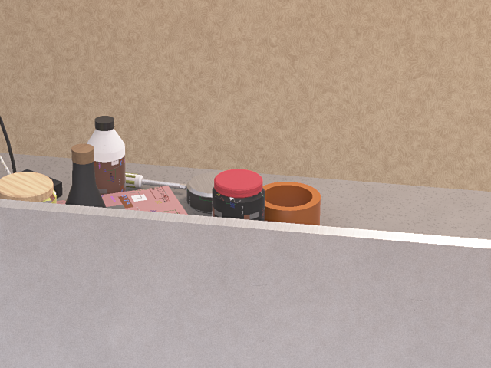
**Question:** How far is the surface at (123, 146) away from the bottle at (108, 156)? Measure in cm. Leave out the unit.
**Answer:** 3

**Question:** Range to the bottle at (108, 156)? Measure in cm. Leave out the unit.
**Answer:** 242

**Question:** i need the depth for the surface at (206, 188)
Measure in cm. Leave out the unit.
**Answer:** 246

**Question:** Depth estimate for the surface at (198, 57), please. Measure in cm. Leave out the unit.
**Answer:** 282

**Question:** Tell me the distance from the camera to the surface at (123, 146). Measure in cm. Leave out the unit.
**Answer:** 244

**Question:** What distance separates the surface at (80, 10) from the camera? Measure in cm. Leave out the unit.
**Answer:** 281

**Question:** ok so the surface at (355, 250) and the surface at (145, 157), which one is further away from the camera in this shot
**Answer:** surface at (145, 157)

